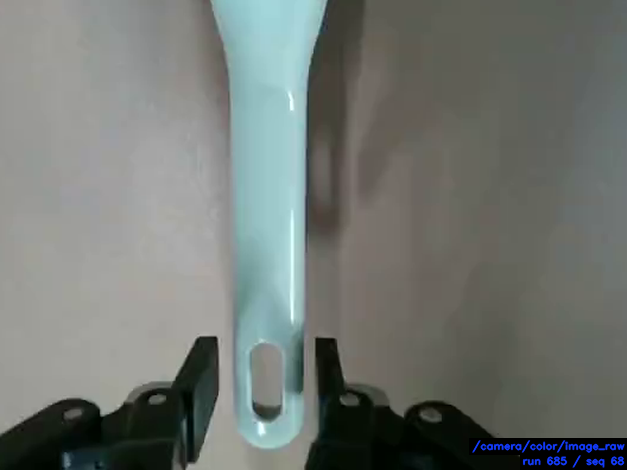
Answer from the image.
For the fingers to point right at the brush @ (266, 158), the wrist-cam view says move up.
